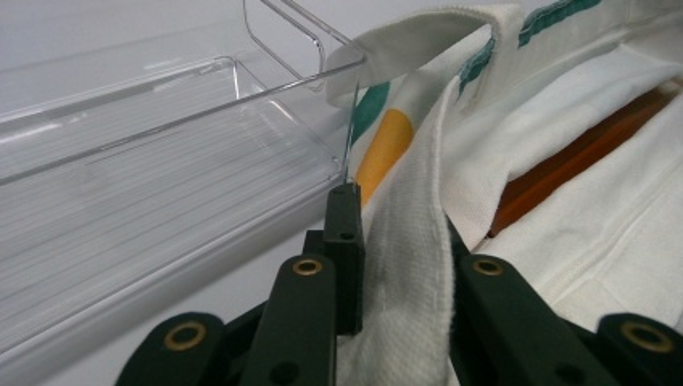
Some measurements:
Of the surface at (x=450, y=328) and the surface at (x=176, y=306), the one nearer the lens is the surface at (x=450, y=328).
Of the surface at (x=169, y=29) and the surface at (x=221, y=163), the one nearer the lens is the surface at (x=221, y=163).
Of the surface at (x=274, y=42) and the surface at (x=55, y=197), the one nearer the lens is the surface at (x=55, y=197).
The picture puts the surface at (x=252, y=113) at a depth of 24.3 cm.
